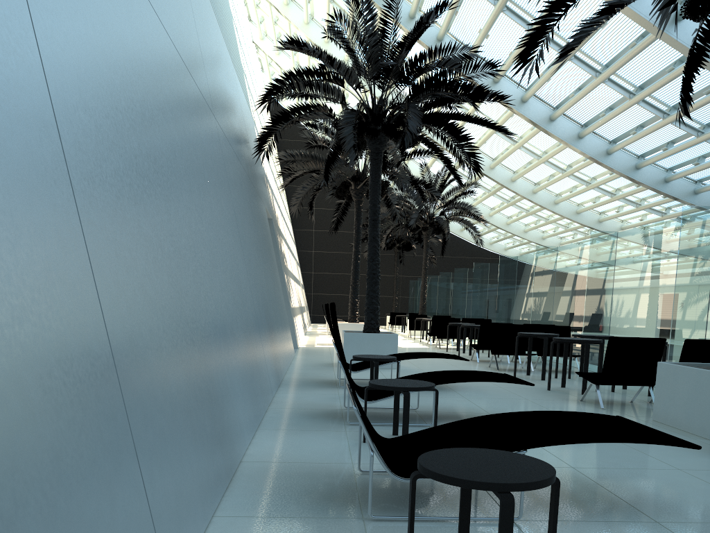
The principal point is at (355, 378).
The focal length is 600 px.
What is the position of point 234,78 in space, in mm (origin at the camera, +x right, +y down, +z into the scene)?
(-2244, -5598, 11278)

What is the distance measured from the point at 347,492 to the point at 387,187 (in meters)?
15.8

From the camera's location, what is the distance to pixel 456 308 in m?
22.5

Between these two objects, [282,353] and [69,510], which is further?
[282,353]

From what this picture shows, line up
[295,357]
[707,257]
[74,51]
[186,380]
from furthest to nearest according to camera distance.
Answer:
[295,357] → [707,257] → [186,380] → [74,51]

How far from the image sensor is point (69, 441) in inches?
67.8

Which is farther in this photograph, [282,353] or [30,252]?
[282,353]

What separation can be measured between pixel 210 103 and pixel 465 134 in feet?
18.6

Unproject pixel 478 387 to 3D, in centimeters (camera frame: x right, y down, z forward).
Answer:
(183, 13, 894)

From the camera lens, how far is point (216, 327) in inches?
173

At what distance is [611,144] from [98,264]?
18.3 meters

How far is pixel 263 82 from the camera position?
3375 cm

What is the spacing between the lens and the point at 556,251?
13.9 meters

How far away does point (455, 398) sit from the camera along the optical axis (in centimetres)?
781

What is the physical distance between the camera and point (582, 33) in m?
7.47

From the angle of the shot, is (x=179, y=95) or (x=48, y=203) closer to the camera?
(x=48, y=203)

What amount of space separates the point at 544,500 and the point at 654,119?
49.4ft

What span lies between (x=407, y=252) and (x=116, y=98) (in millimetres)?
33778

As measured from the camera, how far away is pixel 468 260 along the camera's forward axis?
36.1 metres

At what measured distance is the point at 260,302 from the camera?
7.96 meters

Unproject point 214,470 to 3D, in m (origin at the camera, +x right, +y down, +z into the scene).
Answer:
(-0.80, 0.52, 3.45)

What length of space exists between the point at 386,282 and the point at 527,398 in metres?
28.6

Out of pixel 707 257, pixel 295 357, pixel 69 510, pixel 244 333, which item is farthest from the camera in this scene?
pixel 295 357
